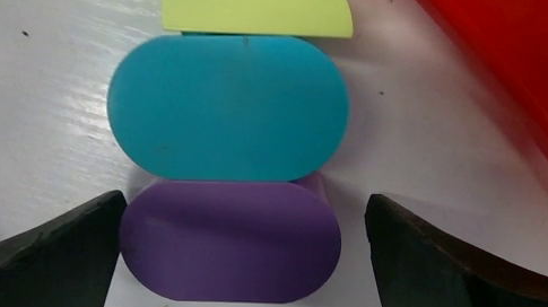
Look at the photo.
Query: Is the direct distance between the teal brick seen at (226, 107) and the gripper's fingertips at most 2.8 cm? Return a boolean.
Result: false
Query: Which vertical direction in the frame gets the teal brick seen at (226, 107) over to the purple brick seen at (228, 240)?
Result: down
